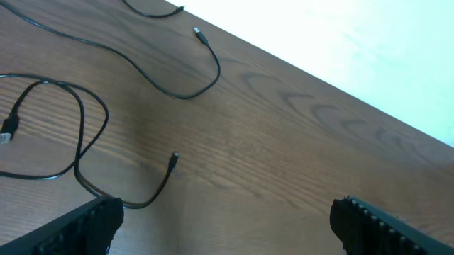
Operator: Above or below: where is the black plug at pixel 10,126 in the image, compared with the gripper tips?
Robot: Above
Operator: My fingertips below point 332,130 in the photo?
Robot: Yes
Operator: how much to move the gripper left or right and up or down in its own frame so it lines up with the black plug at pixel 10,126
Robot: 310mm to the left / 69mm down
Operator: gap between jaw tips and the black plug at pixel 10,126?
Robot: Approx. 387mm
